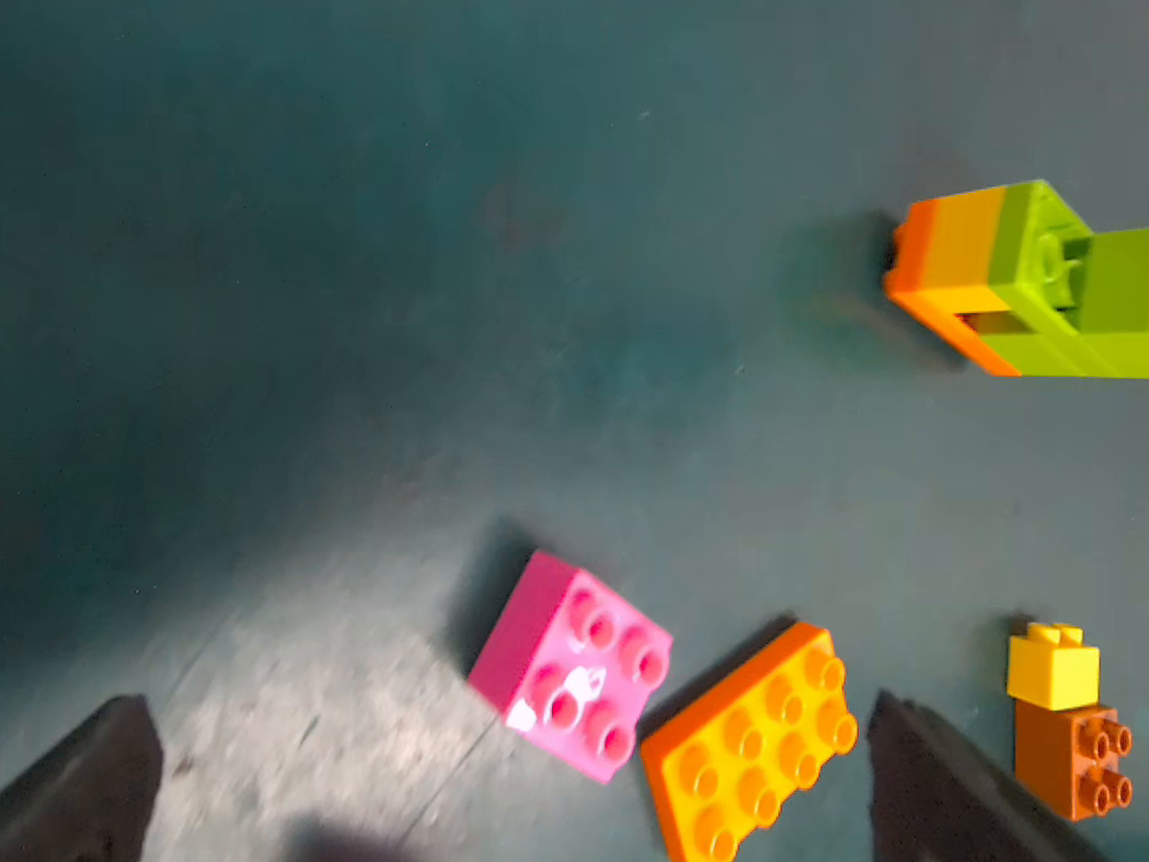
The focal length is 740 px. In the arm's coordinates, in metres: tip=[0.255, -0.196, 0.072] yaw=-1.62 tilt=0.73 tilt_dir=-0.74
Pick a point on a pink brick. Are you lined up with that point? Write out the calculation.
Pink brick: pixel (571, 667)
Going straight down, the gripper lands at: (370, 617)
Error right in the image ≈ 0.038 m
Error up in the image ≈ -0.011 m
Image right, in the arm's axes = (cos(yaw), sin(yaw)) = (cos(-1.62), sin(-1.62)) = (-0.049, -0.999)
Image up, in the arm's axes = (-sin(yaw), cos(yaw)) = (0.999, -0.049)
Move = error right × image right + error up × image up = 0.038 × (-0.049, -0.999) + (-0.011) × (0.999, -0.049) = (-0.013, -0.037) m
Target = tip + move = (0.255, -0.196) + (-0.013, -0.037) = (0.242, -0.233) m
Distance to move = √((-0.013)² + (-0.037)²) = 0.039 m
Lined up (within 0.02 m)? 0.039 ≥ 0.02, so no
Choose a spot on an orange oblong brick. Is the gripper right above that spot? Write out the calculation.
Orange oblong brick: pixel (746, 745)
Going straight down, the gripper lands at: (370, 617)
Error right in the image ≈ 0.094 m
Error up in the image ≈ -0.040 m
Image right, in the arm's axes = (cos(yaw), sin(yaw)) = (cos(-1.62), sin(-1.62)) = (-0.049, -0.999)
Image up, in the arm's axes = (-sin(yaw), cos(yaw)) = (0.999, -0.049)
Move = error right × image right + error up × image up = 0.094 × (-0.049, -0.999) + (-0.040) × (0.999, -0.049) = (-0.045, -0.092) m
Target = tip + move = (0.255, -0.196) + (-0.045, -0.092) = (0.210, -0.288) m
Distance to move = √((-0.045)² + (-0.092)²) = 0.102 m
Lined up (within 0.02 m)? 0.102 ≥ 0.02, so no
